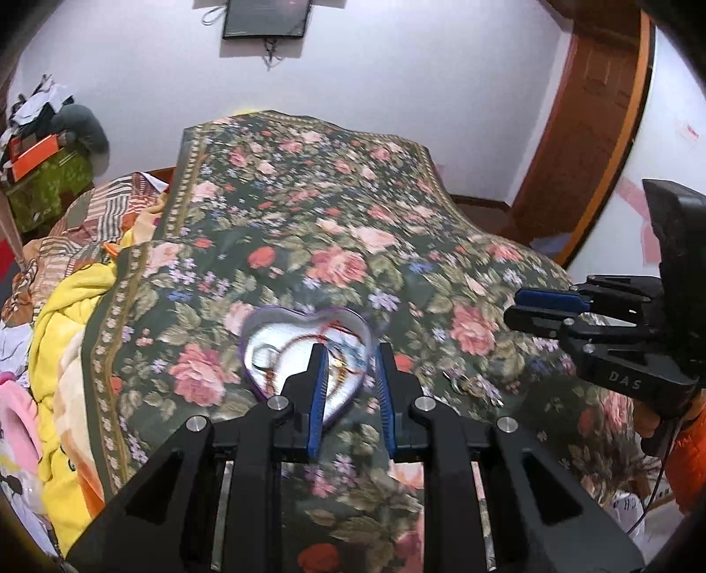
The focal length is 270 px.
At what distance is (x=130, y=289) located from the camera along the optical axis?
224mm

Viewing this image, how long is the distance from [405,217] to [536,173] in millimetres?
1894

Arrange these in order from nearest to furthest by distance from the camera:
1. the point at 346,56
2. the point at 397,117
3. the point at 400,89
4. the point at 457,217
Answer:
the point at 457,217
the point at 346,56
the point at 400,89
the point at 397,117

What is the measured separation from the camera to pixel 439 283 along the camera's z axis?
0.928 feet

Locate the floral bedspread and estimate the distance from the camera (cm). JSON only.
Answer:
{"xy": [309, 212], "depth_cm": 35.0}

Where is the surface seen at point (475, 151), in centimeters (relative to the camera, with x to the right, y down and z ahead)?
(88.1, -96.6, 166.7)

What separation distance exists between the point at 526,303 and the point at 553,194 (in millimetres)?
2042

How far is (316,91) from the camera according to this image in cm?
114.8

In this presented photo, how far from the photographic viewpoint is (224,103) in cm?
104.2

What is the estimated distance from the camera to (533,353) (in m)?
0.229

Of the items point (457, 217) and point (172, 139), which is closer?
point (457, 217)

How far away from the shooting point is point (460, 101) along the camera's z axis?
4.417ft

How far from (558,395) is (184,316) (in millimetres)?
357

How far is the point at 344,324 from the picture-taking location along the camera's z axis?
0.712 feet

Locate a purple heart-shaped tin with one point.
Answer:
(305, 353)

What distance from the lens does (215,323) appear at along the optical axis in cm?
22.3

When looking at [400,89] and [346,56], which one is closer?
[346,56]

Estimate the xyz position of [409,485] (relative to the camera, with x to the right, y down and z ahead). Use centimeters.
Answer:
(4.0, 14.6, 15.4)

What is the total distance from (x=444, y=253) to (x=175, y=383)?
1.029 ft
